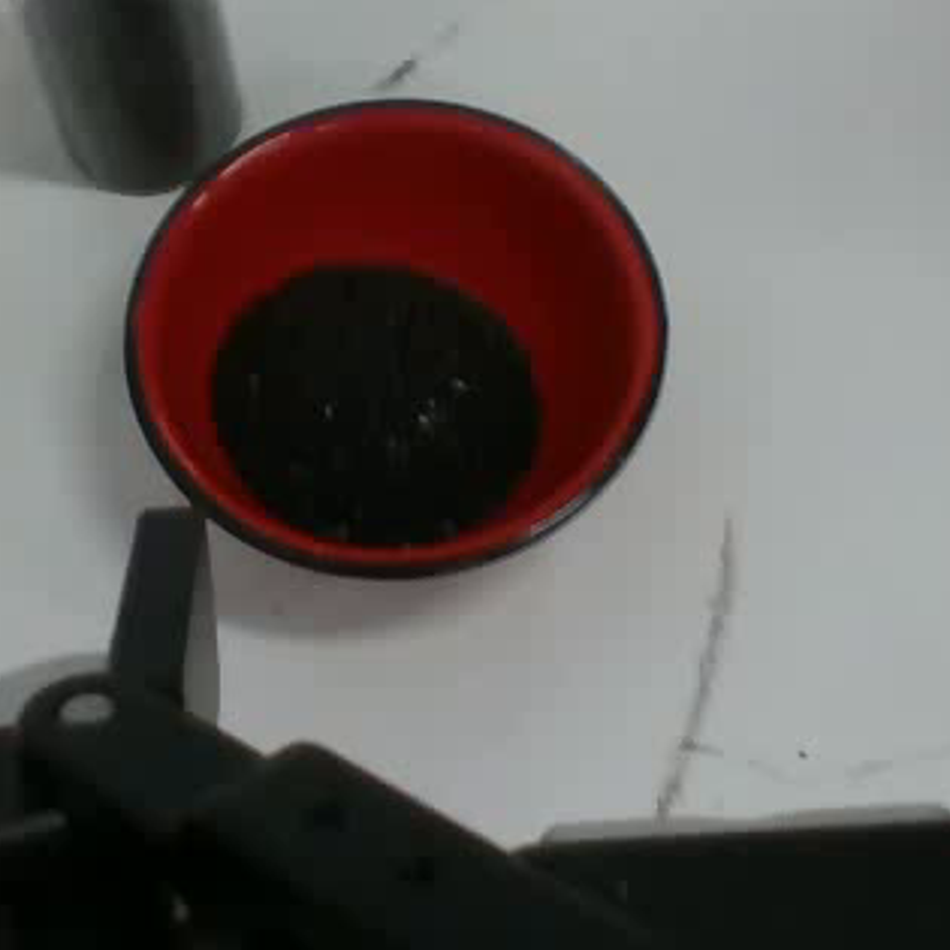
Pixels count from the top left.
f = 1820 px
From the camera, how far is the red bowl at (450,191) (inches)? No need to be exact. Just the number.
22
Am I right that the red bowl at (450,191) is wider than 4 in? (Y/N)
Y.
